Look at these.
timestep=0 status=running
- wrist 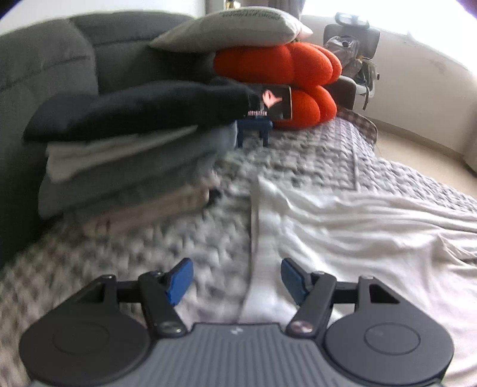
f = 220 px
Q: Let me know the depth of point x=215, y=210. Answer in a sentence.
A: The picture puts point x=215, y=210 at a depth of 299 mm.
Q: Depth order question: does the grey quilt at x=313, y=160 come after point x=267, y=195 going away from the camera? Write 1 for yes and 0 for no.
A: 1
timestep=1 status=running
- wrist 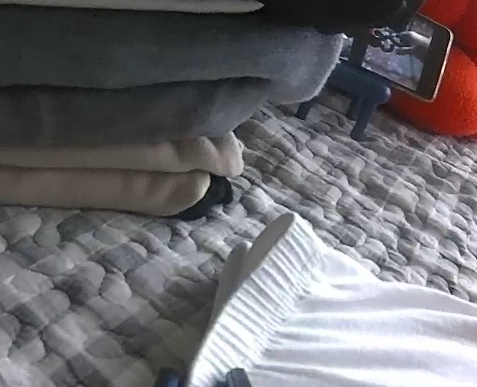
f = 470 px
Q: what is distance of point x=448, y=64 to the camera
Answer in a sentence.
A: The depth at point x=448, y=64 is 452 mm.
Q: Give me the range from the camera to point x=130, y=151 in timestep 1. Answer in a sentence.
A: Along the camera's viewing axis, point x=130, y=151 in timestep 1 is 222 mm out.
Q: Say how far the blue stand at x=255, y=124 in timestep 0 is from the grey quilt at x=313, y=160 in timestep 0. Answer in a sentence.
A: A straight line from the blue stand at x=255, y=124 in timestep 0 to the grey quilt at x=313, y=160 in timestep 0 would be 130 mm long.
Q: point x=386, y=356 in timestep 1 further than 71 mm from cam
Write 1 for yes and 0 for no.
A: 1
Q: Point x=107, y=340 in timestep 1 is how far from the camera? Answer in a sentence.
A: Looking through the camera, point x=107, y=340 in timestep 1 is about 173 mm away.
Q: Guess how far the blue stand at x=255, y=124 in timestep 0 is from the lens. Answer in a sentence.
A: Seen from the camera, the blue stand at x=255, y=124 in timestep 0 lies at a depth of 410 mm.
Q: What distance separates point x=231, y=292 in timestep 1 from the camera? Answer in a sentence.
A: The depth at point x=231, y=292 in timestep 1 is 172 mm.
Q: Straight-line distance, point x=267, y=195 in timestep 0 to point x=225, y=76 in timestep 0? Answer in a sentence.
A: Measured in 3D, the distance from point x=267, y=195 in timestep 0 to point x=225, y=76 in timestep 0 is 391 mm.
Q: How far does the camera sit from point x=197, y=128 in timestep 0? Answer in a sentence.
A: Seen from the camera, point x=197, y=128 in timestep 0 lies at a depth of 218 mm.
